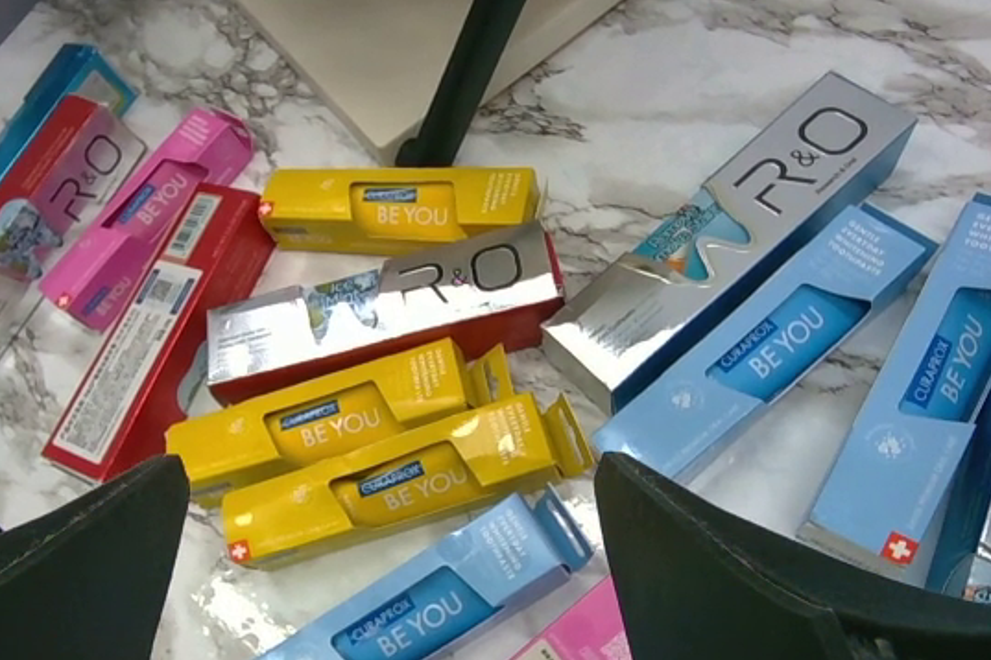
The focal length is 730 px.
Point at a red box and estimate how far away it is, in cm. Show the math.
Location: (143, 380)
Edge pixels: (88, 478), (249, 192)
Apparent span = √((249 - 88)² + (478 - 192)²) = 328 px
True span ≈ 18.3 cm
Distance from the camera = focal length × true span / apparent span = 730 × 18.3 / 328 = 40.7 cm
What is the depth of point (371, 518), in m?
0.341
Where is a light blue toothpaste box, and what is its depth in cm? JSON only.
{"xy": [877, 515], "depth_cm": 26.8}
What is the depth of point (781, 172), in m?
0.326
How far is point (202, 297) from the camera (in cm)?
40.6
